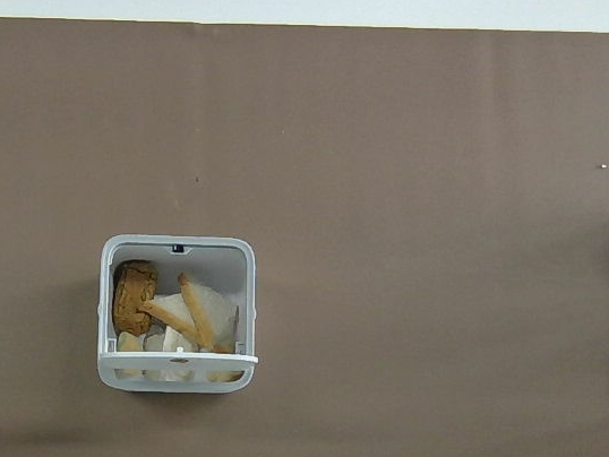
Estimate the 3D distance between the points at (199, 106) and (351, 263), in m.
0.258
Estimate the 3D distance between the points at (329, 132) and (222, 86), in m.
0.140
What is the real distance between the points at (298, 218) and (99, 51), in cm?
31.2
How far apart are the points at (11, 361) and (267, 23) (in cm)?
50.3
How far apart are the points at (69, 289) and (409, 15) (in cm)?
52.8
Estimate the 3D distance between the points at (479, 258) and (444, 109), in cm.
18.5
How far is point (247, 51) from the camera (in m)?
0.931
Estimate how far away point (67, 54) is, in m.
0.925
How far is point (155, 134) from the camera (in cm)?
91.6
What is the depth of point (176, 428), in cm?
86.3
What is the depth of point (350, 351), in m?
0.882
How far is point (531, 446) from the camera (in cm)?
86.2
